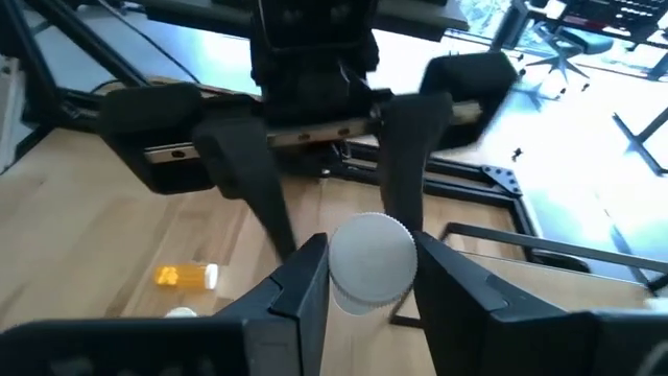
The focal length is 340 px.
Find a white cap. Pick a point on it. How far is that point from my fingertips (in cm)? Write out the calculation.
Where the fingertips would meet: pixel (373, 246), depth ≈ 10.9 cm
White cap: pixel (372, 260), depth ≈ 9.6 cm
Forward = object depth - fingertip depth = 9.6 - 10.9 = -1.3 cm
Right of the fingertips ≈ -0.2 cm
Down from the fingertips ≈ 0.2 cm
Distance = √(forward² + right² + down²) = √((-1.3)² + (-0.2)² + 0.2²) = 1.3 cm
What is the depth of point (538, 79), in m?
2.962
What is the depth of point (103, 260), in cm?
38.0
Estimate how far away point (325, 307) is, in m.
0.090
